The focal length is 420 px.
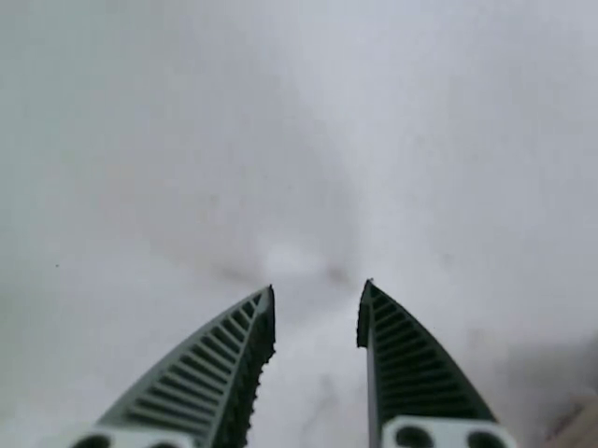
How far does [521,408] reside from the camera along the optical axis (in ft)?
0.527

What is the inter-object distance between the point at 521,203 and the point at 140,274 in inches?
5.05

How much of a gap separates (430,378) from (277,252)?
0.063 meters

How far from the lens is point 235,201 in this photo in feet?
0.420

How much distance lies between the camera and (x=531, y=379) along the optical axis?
15.9 centimetres

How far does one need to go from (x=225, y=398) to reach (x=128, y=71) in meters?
0.090

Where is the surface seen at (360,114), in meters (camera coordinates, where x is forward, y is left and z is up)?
(0.133, -0.019, 0.035)

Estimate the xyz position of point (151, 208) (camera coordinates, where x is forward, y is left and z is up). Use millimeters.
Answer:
(124, 43, 5)

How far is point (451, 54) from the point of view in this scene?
0.135 m

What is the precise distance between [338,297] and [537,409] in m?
0.091

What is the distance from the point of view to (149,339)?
0.135 metres

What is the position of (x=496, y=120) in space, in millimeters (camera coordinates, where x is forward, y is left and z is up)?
(140, -65, 34)

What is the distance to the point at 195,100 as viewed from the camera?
4.74 inches

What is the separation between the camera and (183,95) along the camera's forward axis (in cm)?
12.0

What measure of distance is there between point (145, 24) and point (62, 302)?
8.5 centimetres

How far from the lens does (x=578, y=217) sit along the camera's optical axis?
5.84 inches

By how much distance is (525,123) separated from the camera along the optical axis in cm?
14.1
